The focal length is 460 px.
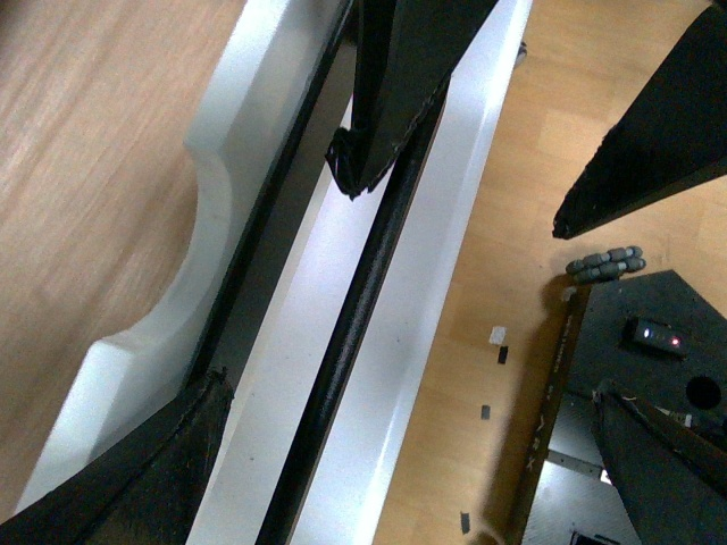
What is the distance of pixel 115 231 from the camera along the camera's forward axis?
166 millimetres

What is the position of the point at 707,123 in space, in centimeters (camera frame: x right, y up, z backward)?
(7.6, 3.4, -9.9)

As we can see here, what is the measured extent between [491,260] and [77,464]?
3.197 feet

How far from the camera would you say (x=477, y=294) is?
3.245 ft

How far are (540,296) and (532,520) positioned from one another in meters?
0.432

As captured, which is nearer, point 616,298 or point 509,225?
point 616,298

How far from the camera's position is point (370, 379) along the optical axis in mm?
267

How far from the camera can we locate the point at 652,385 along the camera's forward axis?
30.37 inches

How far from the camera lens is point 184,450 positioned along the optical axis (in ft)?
0.264

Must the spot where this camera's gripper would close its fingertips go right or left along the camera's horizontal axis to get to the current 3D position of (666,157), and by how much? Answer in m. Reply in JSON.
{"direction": "right", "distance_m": 0.063}

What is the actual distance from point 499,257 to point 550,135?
30.5cm

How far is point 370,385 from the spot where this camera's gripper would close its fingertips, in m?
0.170

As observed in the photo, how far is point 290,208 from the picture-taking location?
0.108 m

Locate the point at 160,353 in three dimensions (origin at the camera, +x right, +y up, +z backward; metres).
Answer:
(-0.041, -0.015, -0.090)

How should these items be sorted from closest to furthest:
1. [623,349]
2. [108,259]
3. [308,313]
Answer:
[108,259]
[308,313]
[623,349]

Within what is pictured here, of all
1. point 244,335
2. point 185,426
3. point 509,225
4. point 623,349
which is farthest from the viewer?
point 509,225

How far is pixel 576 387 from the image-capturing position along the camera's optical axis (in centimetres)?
78.4

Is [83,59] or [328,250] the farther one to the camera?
[328,250]

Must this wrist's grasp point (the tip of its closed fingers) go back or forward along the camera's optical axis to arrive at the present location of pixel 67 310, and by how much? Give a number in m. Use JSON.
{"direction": "forward", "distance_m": 0.061}

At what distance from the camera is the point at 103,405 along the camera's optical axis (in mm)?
84

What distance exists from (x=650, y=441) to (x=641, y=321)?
0.807m

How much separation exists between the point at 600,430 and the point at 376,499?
0.187m

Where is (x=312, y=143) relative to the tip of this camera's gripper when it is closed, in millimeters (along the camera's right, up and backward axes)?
(-21, 53, -4)

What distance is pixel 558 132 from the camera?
40.14 inches

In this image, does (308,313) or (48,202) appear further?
(308,313)

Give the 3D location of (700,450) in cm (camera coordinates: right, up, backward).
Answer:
(5.6, -2.9, -7.5)

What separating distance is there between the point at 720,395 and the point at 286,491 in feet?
3.020
